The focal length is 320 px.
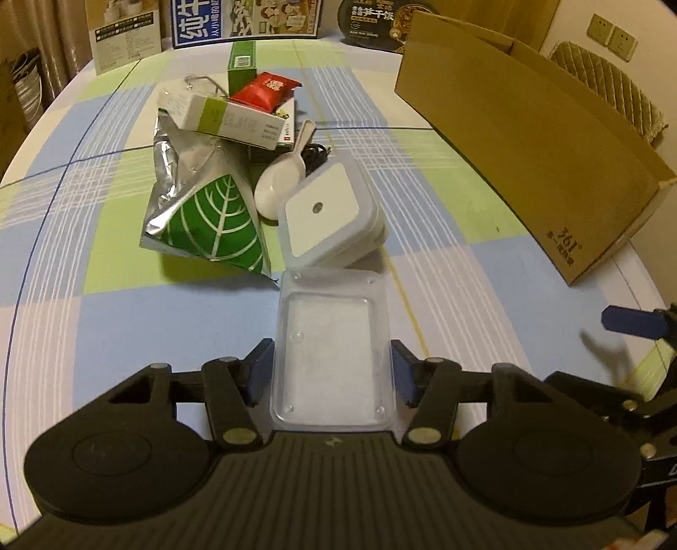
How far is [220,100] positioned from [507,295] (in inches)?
9.44

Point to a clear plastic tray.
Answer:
(332, 359)

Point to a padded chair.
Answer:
(609, 93)

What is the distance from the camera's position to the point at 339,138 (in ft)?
0.966

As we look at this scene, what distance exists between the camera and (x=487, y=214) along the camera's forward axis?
0.855 feet

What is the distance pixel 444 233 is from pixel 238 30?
0.513 m

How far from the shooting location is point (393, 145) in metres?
0.300

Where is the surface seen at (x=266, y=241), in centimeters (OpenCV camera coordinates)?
(-4.5, -1.9, 20.9)

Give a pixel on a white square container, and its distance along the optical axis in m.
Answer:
(326, 215), 0.171 m

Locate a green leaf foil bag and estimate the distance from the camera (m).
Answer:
[207,224], 0.168 m

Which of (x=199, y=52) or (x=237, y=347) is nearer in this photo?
(x=237, y=347)

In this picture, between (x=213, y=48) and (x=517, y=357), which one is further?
(x=213, y=48)

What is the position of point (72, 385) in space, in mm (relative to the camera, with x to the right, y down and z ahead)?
(-155, 69, 130)

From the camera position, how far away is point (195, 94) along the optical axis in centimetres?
15.6

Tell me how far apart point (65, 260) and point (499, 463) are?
272mm

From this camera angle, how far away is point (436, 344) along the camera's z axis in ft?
0.595

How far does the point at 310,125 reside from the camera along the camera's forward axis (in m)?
0.291

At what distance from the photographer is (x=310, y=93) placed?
1.123 feet

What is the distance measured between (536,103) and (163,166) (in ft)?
1.004

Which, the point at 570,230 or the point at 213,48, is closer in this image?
the point at 570,230

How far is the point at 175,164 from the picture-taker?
20.0 centimetres

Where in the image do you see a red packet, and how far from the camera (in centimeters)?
(267, 90), 25.3 centimeters

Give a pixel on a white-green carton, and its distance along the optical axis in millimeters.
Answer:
(229, 119), 177 millimeters
